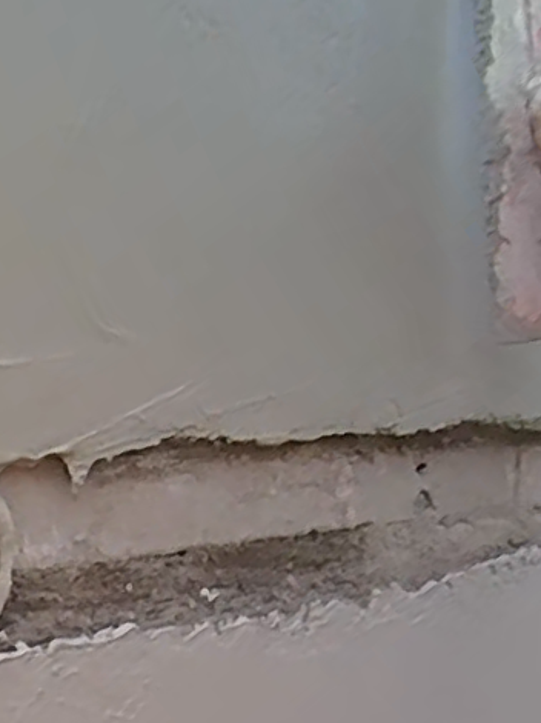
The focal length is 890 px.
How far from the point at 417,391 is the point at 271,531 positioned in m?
0.144

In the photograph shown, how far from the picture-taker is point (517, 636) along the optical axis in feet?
3.169

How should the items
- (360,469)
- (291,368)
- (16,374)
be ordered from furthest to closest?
(360,469) → (291,368) → (16,374)

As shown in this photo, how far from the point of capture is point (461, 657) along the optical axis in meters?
1.008

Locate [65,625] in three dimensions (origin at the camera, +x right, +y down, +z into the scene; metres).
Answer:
(-0.090, 0.116, 0.378)

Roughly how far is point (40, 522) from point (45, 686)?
0.069 meters

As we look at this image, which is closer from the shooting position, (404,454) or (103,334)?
(103,334)

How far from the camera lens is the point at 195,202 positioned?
49.3cm

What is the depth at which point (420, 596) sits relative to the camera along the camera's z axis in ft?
1.886

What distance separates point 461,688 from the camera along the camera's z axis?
1.022 m

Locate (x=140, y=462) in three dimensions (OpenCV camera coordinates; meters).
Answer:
(-0.060, 0.047, 0.407)

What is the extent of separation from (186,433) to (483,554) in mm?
315

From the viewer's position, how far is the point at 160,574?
1.380 ft

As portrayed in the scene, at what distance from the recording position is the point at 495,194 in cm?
60.5

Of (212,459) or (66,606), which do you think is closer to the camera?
(66,606)

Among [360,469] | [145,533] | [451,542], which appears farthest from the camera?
[451,542]

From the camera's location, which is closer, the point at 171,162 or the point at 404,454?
the point at 171,162

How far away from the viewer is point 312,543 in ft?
1.681

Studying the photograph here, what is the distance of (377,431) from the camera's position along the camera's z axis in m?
0.542

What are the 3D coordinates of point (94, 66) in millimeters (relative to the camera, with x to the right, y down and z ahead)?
(-96, -159, 499)

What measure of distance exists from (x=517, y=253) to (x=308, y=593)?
260mm

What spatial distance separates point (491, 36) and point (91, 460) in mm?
397

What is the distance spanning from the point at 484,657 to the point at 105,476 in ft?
2.406
